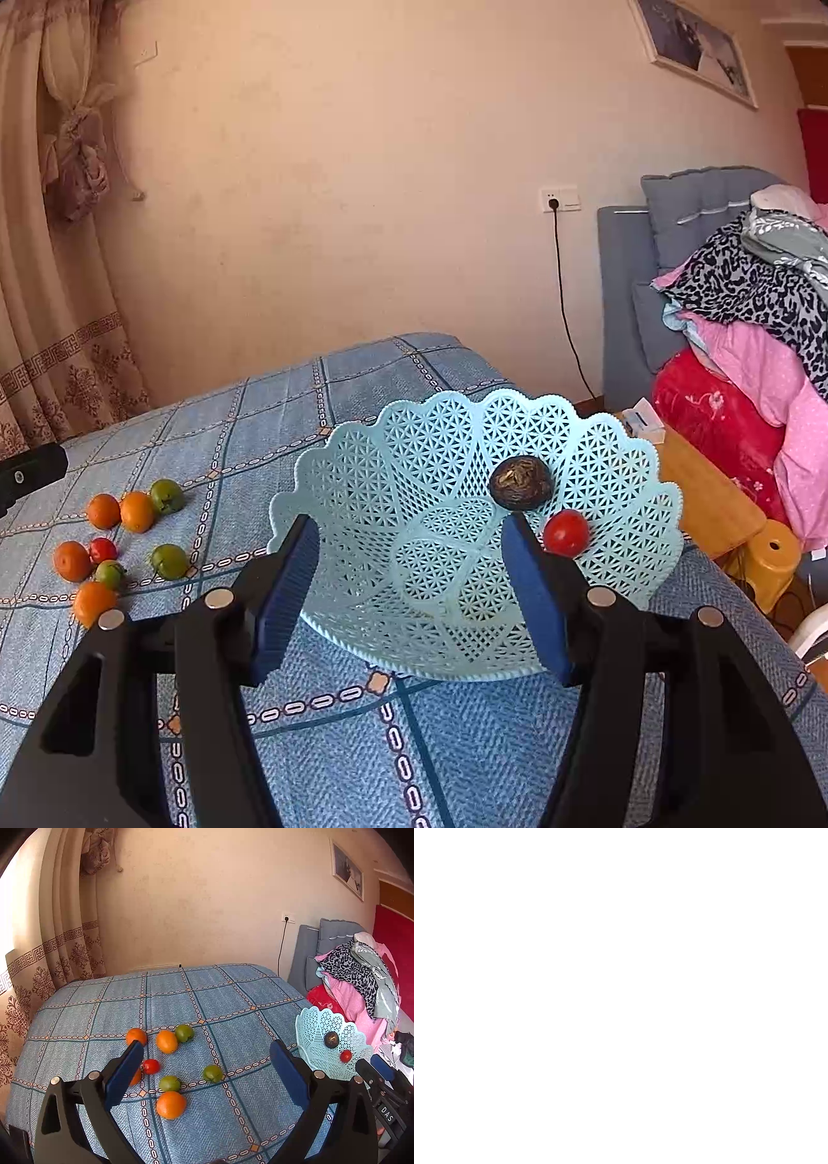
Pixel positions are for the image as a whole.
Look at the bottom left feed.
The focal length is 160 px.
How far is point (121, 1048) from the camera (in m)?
0.254
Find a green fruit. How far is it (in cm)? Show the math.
Pixel: (212, 1073)
Endpoints: (201, 1074), (223, 1072)
Span in the image = √((223 - 201)² + (1074 - 1072)²) = 22 px
Physical span ≈ 3.0 cm
Distance from the camera = focal length × physical span / span in the image = 160 × 3.0 / 22 = 21.8 cm
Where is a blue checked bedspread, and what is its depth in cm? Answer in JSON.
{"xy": [232, 988], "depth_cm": 43.3}
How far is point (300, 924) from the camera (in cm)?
121.4
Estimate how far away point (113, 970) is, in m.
1.058
